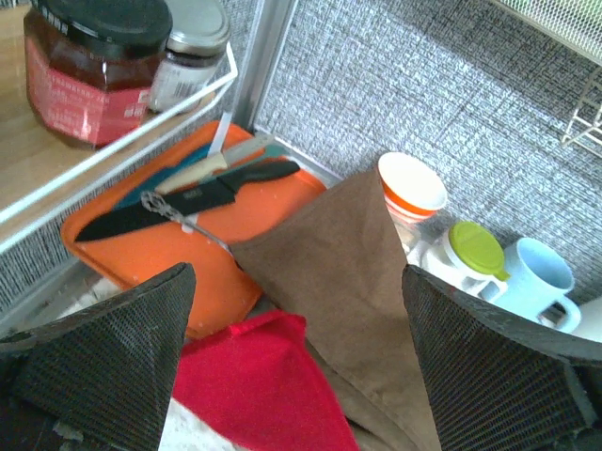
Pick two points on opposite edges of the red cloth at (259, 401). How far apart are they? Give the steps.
True size ≈ 10.8 cm
Edge pixels: (208, 423), (323, 376)
Size in the image = √((323 - 208)² + (423 - 376)²) = 124 px
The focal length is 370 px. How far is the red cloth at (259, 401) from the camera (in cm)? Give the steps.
Distance = focal length · true size / size in the image = 370 · 10.8 / 124 = 32.2 cm
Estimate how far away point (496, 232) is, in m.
0.607
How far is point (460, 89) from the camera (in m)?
0.502
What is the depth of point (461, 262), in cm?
47.8
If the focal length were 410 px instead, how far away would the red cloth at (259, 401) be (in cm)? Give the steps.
Distance = focal length · true size / size in the image = 410 · 10.8 / 124 = 35.7 cm
